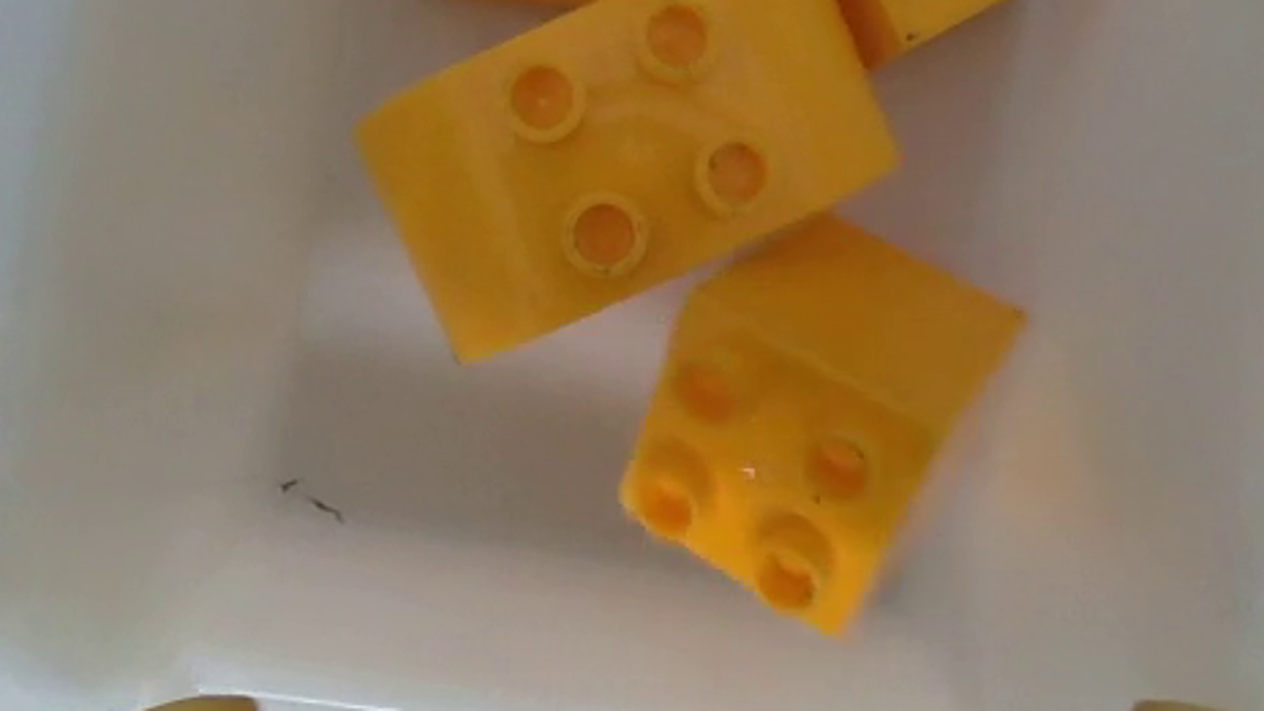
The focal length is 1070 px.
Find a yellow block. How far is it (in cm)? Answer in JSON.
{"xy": [685, 115], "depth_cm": 11.9}
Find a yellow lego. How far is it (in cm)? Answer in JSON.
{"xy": [832, 358], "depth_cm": 12.2}
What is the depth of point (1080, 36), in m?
0.163
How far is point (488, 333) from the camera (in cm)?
12.4
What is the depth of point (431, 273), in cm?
12.2
